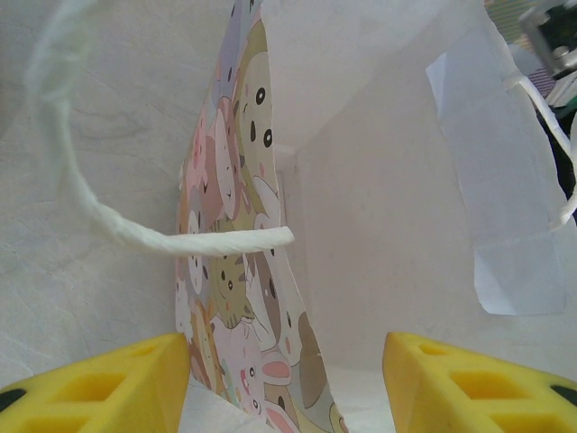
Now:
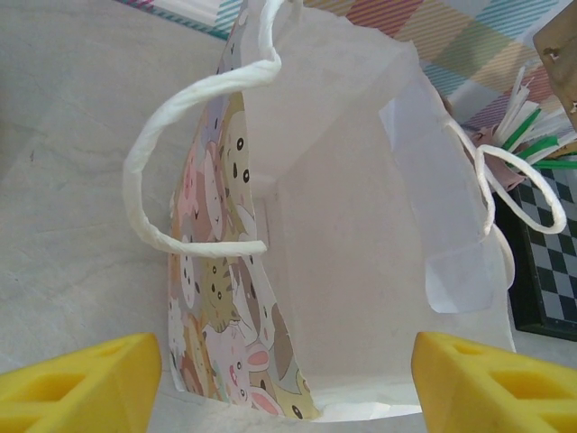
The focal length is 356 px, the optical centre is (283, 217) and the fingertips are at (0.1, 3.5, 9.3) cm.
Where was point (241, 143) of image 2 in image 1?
[262, 94]
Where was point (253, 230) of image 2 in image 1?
[276, 211]
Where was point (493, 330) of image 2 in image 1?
[567, 340]
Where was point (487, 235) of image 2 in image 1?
[563, 225]
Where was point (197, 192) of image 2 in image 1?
[207, 161]
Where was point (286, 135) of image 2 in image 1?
[310, 98]
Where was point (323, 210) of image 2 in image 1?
[349, 186]
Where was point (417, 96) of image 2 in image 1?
[478, 48]
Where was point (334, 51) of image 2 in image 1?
out of view
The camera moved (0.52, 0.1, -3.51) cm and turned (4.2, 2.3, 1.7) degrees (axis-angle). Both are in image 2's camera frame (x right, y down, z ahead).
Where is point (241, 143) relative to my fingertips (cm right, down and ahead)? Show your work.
Match in image 1: (262, 94)
Lens distortion: small
Corrected for the turn = (262, 94) rotated by (-4.2, -2.3, -1.7) degrees = (245, 123)
Disparity in y = 123 - 143 = -20 px
Pixels from centre = 123 - 217 = -94 px
Depth = (focal length * move down - pixels from centre * move ahead) / disparity = (356 * 0.1 - (-94) * (-3.51)) / (-20) = (35.6 - 329.94) / (-20) = -294.34 / (-20) = 14.7 cm
Right of the camera = (x - centre x) * depth / focal length = (241 - 283) * 14.7 / 356 = -1.7 cm
Down from the camera = (y - centre y) * depth / focal length = (143 - 217) * 14.7 / 356 = -3.1 cm
From the fingertips = (right, down, depth) - fingertips = (-1.7, -3.1, 14.7) - (0.1, 3.5, 9.3) = (-1.8, -6.6, 5.4) cm
If I closed now, would that point be between the fingertips? no
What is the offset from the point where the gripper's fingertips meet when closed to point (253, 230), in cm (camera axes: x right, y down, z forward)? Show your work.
Match in image 1: (276, 211)
Lens distortion: small
Corrected for the turn = (276, 211) rotated by (-4.2, -2.3, -1.7) degrees = (262, 238)
Disparity in x = 262 - 253 = 9 px, too small to triangulate
Estimated depth: about 13.2 cm
Right of the camera = (x - centre x) * depth / focal length = (253 - 283) * 13.2 / 356 = -1.1 cm
Down from the camera = (y - centre y) * depth / focal length = (230 - 217) * 13.2 / 356 = 0.5 cm
From the fingertips = (right, down, depth) - fingertips = (-1.1, 0.5, 13.2) - (0.1, 3.5, 9.3) = (-1.2, -3.0, 3.9) cm
If I closed now, would that point be between the fingertips? no
